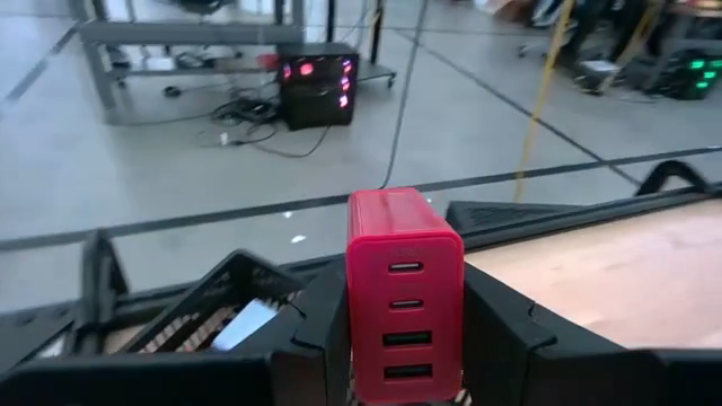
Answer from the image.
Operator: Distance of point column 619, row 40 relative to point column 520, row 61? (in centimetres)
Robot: 96.0 centimetres or so.
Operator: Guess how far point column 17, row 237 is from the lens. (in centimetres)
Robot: The depth is 141.9 centimetres.
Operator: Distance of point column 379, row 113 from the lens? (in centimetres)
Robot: It's roughly 270.0 centimetres from the lens.
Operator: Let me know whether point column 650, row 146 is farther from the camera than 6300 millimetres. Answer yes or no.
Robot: No
